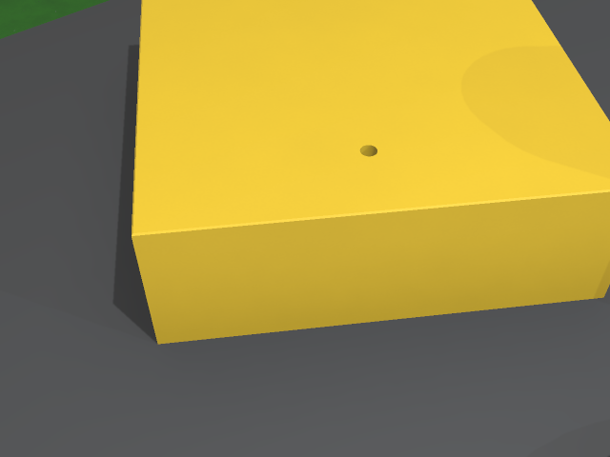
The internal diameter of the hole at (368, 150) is 0.2 in.
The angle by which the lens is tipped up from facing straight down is 44°.
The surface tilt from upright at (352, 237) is 0°.
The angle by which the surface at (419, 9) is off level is 0°.
